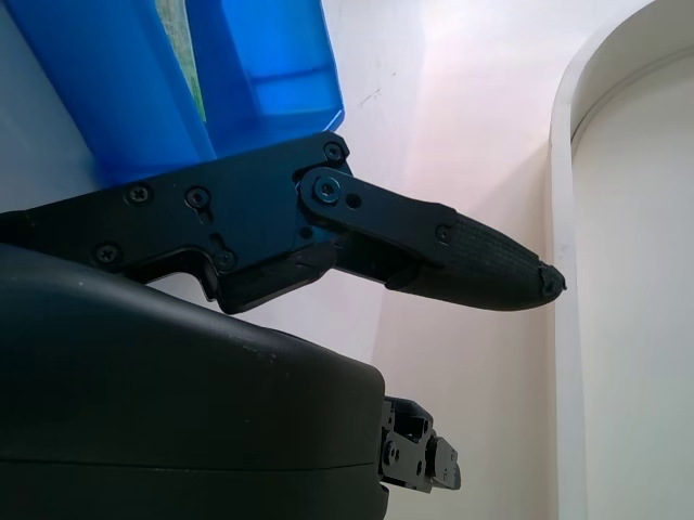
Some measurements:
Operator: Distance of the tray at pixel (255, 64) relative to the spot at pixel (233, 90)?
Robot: approximately 22 mm
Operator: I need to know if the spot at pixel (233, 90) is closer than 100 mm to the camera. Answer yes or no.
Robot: no
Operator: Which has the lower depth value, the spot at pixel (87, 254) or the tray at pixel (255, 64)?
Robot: the spot at pixel (87, 254)
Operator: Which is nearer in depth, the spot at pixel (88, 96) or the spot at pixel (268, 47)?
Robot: the spot at pixel (88, 96)
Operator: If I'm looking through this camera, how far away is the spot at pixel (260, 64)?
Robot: approximately 281 mm
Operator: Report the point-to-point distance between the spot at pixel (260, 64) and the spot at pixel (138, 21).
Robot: approximately 138 mm
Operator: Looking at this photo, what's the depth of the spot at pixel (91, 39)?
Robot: approximately 163 mm
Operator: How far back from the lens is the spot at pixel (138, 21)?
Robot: approximately 150 mm
